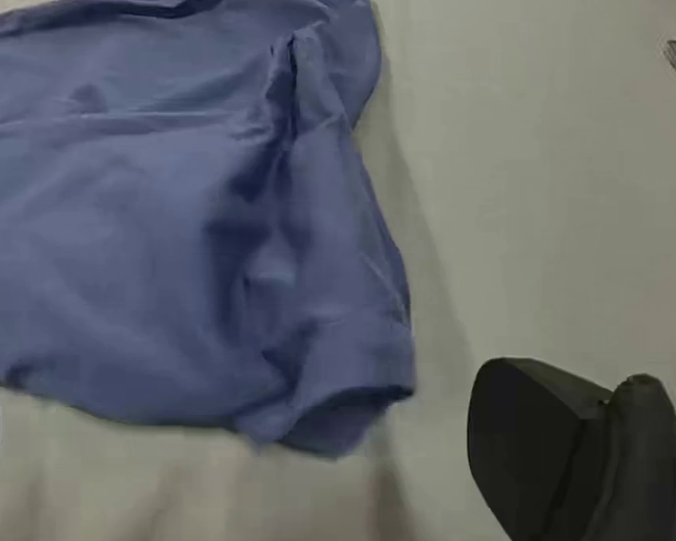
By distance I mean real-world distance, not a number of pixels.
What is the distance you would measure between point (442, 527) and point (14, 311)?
0.619ft

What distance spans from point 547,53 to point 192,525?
313mm

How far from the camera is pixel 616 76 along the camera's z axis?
0.819 ft

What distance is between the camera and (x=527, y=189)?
0.208 metres

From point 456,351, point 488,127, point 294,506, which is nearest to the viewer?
point 294,506

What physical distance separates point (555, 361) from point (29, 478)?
201mm

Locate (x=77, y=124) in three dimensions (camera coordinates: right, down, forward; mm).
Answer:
(-144, -77, 213)

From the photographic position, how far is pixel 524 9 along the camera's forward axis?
28.7 centimetres

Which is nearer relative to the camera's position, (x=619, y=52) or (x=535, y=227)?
(x=535, y=227)

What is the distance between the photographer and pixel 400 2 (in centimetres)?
28.9

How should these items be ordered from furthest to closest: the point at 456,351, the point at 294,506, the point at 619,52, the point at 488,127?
the point at 619,52 > the point at 488,127 > the point at 456,351 > the point at 294,506

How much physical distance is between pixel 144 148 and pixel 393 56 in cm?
16.0

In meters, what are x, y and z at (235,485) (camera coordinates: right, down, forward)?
(-0.031, 0.075, 0.146)

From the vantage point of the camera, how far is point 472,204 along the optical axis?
8.00 inches

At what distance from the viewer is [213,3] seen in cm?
27.1

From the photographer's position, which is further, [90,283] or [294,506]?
[90,283]

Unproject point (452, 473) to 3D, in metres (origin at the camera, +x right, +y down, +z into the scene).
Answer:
(0.042, 0.071, 0.150)

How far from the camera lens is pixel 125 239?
183 millimetres

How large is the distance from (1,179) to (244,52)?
0.166 meters

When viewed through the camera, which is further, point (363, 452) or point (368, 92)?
point (368, 92)

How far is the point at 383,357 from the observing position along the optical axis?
15.2cm

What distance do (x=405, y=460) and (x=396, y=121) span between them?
16.1cm

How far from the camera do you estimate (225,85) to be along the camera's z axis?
0.741 feet
